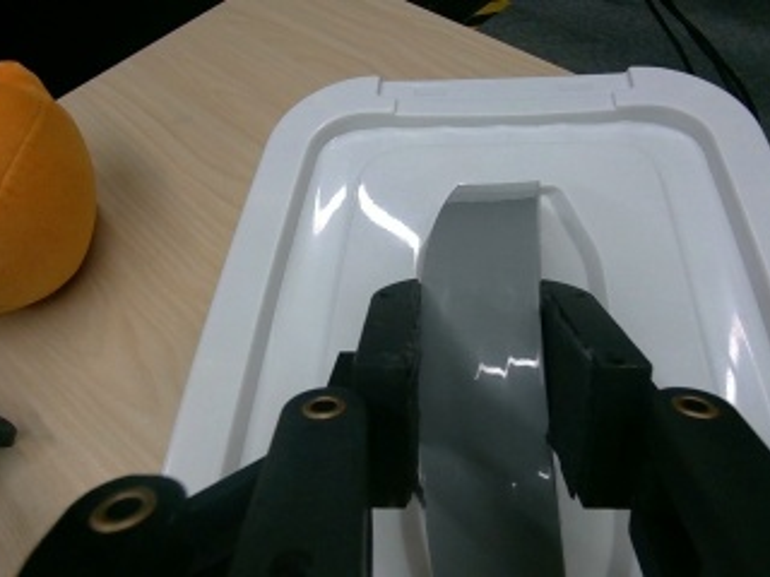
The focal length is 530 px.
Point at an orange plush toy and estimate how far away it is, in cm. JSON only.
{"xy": [10, 186], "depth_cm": 25.8}
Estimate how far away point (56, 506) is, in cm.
25.5
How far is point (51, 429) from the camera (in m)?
0.276
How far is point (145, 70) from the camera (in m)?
0.438
